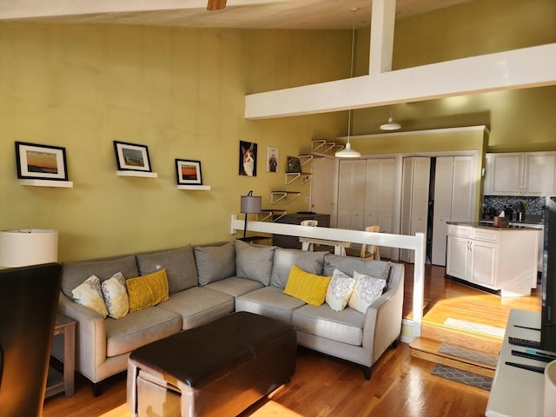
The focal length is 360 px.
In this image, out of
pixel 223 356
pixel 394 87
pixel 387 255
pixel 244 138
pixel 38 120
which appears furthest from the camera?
pixel 387 255

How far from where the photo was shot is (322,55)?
6410 mm

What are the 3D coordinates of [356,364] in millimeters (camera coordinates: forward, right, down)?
(2955, 648, 1286)

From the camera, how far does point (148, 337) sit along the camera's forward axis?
2.77 meters

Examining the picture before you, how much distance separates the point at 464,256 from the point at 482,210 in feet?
7.08

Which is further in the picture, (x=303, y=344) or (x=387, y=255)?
(x=387, y=255)

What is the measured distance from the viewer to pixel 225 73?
15.0ft

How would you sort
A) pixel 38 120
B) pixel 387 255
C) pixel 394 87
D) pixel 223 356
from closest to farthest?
pixel 223 356 < pixel 38 120 < pixel 394 87 < pixel 387 255

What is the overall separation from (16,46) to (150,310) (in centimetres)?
234

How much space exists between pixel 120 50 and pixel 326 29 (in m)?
4.20

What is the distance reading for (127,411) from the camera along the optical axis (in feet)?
7.84

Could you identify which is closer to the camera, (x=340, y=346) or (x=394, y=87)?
(x=340, y=346)

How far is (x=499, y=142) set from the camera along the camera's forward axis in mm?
6574

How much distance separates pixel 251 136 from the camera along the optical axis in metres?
5.06

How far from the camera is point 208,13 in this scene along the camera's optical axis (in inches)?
143

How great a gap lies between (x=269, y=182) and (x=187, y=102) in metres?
1.84

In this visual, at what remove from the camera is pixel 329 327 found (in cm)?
305

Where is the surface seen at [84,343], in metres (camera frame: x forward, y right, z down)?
(2.49, -1.34, 0.94)

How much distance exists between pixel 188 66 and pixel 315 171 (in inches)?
131

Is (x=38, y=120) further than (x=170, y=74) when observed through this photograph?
No

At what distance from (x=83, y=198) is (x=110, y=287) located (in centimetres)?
92

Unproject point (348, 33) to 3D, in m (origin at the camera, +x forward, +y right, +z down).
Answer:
(7.25, 1.43, -3.54)

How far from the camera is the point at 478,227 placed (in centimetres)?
491
